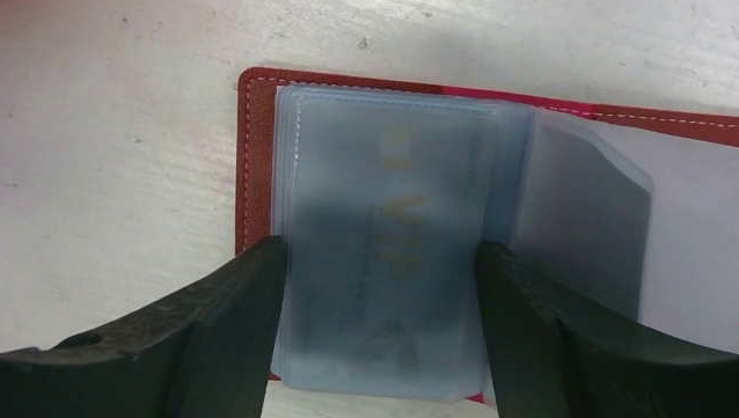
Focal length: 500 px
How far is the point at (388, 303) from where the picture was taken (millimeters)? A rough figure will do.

152 mm

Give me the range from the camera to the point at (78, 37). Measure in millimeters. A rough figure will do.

149 mm

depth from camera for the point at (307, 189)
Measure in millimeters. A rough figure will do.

143 mm

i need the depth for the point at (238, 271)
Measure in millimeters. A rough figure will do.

113 mm

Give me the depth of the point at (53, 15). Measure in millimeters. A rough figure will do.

147 mm

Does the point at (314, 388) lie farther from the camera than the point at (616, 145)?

yes

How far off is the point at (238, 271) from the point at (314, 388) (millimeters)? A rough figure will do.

66 mm

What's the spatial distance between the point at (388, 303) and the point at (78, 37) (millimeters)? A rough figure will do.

121 mm

